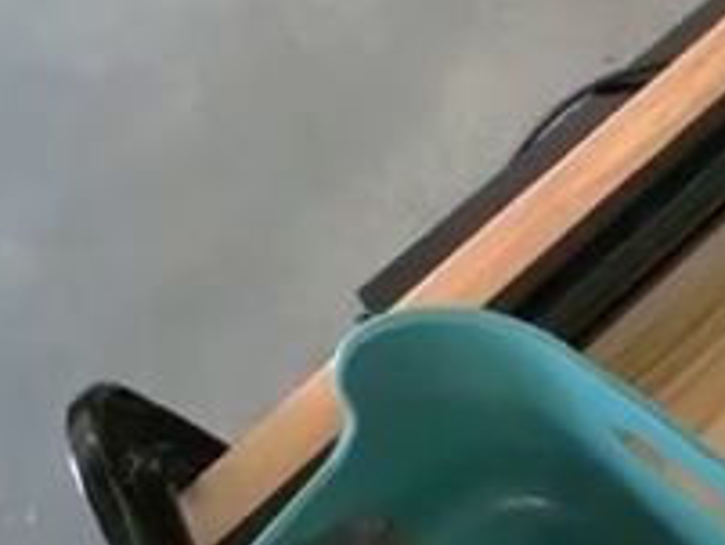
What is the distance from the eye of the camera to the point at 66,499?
1.295 metres

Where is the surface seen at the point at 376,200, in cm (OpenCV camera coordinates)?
(2.1, -7.8, 132.2)

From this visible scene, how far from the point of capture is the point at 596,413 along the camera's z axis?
0.227 m

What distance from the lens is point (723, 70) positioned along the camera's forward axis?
0.309 meters

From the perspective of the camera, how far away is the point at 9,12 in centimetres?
160.5

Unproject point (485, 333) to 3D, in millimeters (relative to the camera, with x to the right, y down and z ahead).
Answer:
(24, 12, 227)

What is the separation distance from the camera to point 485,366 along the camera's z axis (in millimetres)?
240

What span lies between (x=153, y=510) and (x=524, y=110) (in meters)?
1.073

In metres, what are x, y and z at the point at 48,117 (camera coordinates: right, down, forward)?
(-0.367, -0.182, 1.515)

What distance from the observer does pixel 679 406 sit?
288 mm

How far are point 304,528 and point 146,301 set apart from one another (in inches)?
44.17

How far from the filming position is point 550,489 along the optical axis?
279 millimetres

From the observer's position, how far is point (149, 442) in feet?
1.023

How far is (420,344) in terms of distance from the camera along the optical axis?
0.236 m

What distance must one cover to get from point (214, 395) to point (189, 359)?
54 millimetres
